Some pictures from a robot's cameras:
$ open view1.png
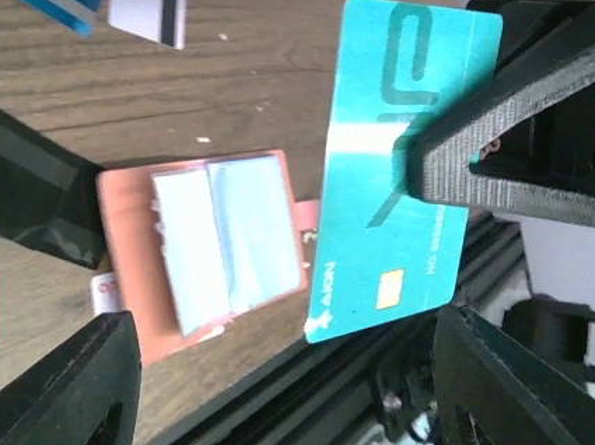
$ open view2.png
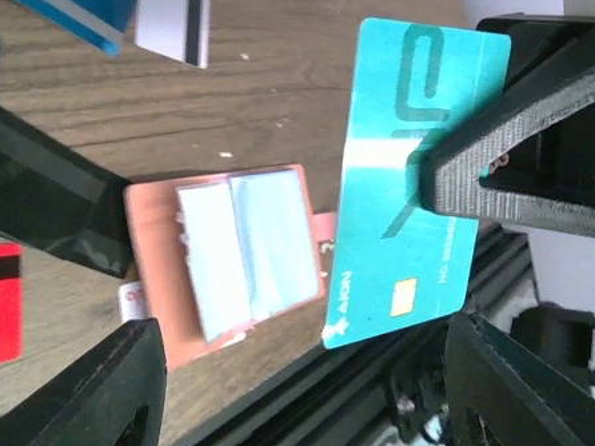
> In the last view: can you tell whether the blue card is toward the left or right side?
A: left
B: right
B: right
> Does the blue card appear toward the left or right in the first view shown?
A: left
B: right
B: right
